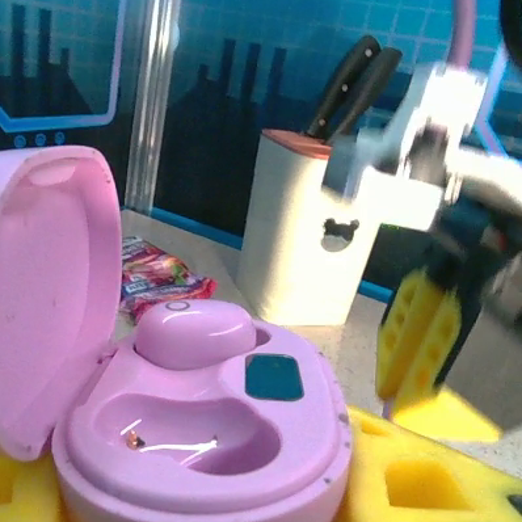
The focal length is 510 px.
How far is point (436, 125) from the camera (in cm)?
17.2
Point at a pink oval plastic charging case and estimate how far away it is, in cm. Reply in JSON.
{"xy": [194, 433], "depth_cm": 7.0}
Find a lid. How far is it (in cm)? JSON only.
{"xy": [13, 299], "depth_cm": 6.9}
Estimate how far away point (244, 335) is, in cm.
8.5
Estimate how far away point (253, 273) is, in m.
0.619
